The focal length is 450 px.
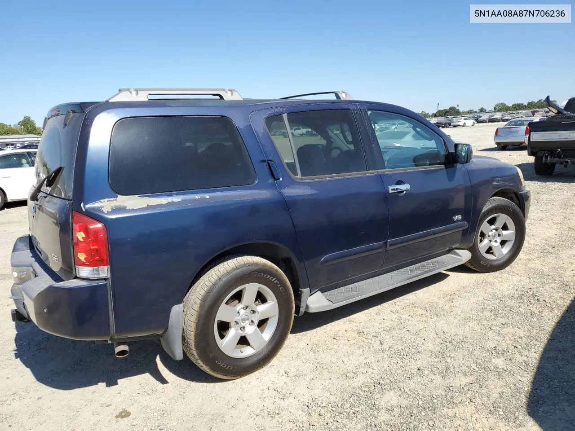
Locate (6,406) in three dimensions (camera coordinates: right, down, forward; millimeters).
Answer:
(-1785, 1215, 2828)

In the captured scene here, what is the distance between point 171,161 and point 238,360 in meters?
1.38

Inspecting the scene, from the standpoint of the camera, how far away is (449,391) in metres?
2.78

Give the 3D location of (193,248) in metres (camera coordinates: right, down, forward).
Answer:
(-0.56, 0.20, 2.68)

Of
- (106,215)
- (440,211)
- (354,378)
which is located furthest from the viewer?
(440,211)

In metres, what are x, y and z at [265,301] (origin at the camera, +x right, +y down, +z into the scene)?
(-0.15, 0.60, 3.10)

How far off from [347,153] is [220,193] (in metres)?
1.24

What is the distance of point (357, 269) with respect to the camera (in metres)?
3.59

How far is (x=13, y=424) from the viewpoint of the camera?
2652mm

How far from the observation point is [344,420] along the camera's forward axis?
8.46ft

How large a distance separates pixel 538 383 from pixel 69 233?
118 inches

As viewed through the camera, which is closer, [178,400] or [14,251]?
[178,400]

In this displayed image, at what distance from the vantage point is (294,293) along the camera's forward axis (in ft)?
11.1

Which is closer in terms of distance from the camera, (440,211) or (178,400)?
(178,400)

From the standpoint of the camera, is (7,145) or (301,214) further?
(7,145)

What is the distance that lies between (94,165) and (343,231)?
5.88 feet

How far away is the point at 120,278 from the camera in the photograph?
8.21 ft

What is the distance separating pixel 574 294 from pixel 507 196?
1255 mm

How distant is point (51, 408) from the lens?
9.16ft

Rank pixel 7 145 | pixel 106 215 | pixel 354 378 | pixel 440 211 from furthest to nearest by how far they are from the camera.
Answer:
pixel 7 145 → pixel 440 211 → pixel 354 378 → pixel 106 215

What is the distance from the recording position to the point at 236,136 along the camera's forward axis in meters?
3.06

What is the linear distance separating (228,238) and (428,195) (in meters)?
1.98

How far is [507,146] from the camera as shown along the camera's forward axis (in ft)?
63.6
